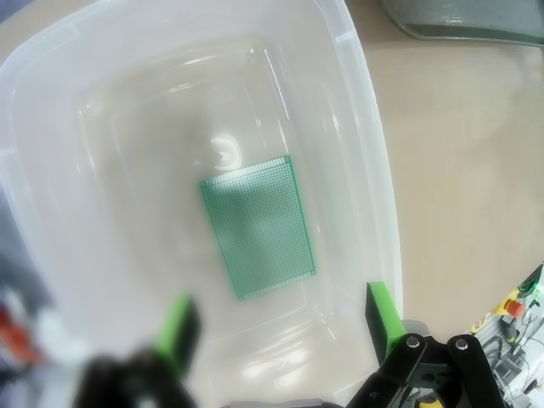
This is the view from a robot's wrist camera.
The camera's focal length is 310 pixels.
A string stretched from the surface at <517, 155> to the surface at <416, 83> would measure 23.1 centimeters.
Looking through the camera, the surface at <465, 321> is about 41.3 centimeters away.
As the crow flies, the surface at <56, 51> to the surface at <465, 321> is 62.9 centimeters.
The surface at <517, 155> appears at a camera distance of 34.9 centimeters.
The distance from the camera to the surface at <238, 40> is 22.6 centimeters.
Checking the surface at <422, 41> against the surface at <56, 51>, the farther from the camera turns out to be the surface at <422, 41>.
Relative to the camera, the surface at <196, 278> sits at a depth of 27.2 centimeters.
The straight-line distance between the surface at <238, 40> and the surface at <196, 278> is 21.0 centimeters.
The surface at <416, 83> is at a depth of 27.8 centimeters.
